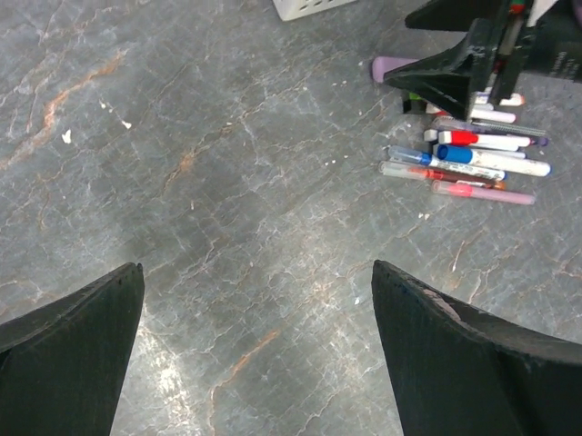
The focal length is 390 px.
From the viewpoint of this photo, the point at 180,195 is 32.6 centimeters away.
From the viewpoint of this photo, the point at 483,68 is 26.3 centimeters away.
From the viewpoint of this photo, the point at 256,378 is 34.0 centimeters away.
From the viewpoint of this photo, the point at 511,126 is 43.1 centimeters away.
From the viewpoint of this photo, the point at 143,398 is 31.0 centimeters away.
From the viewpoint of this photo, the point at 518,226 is 43.3 centimeters away.
